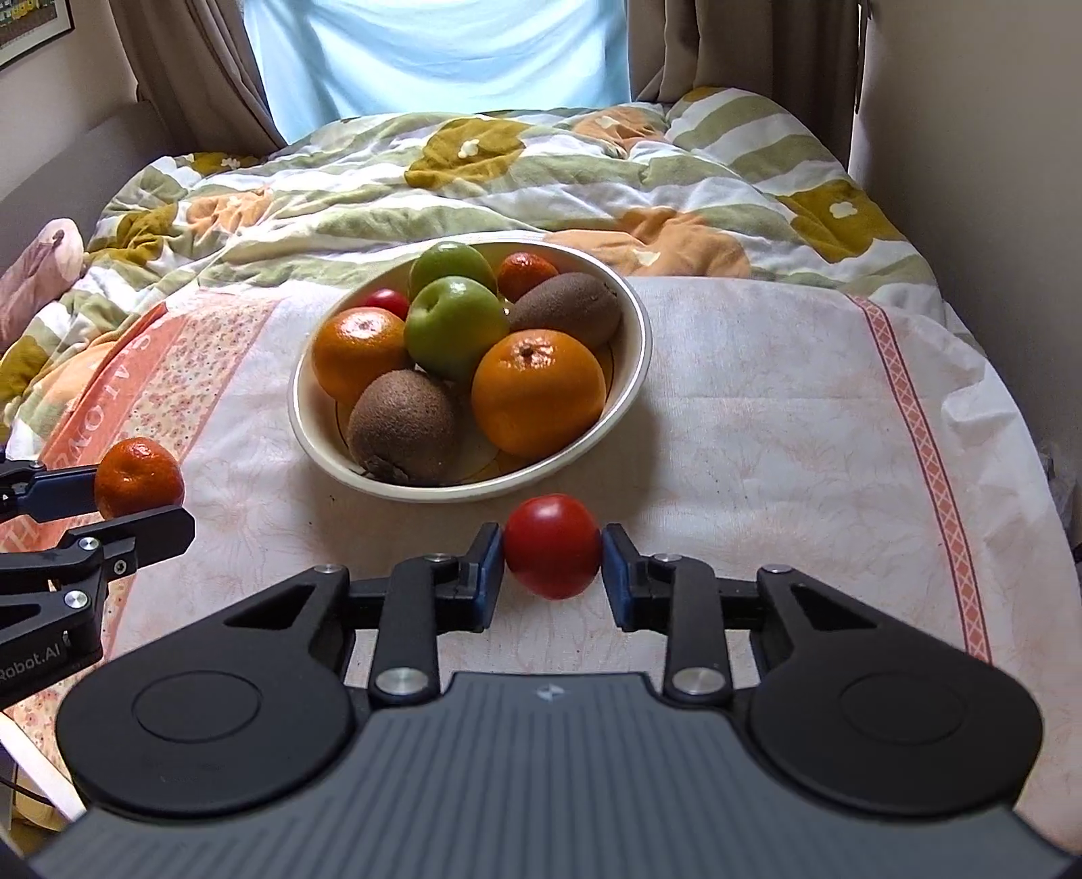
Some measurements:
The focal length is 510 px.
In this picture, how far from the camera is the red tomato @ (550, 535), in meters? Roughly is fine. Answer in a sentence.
The distance between the lens and the red tomato @ (550, 535) is 0.13 m.
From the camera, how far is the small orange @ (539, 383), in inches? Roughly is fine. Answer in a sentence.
The small orange @ (539, 383) has a depth from the camera of 8 in.
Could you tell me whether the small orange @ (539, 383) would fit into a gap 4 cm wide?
No
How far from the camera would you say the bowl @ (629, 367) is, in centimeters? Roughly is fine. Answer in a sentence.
The depth of the bowl @ (629, 367) is 25 cm.
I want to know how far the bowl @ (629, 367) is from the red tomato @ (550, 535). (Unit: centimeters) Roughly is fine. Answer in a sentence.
The red tomato @ (550, 535) lies at a distance from the bowl @ (629, 367) of about 14 cm.
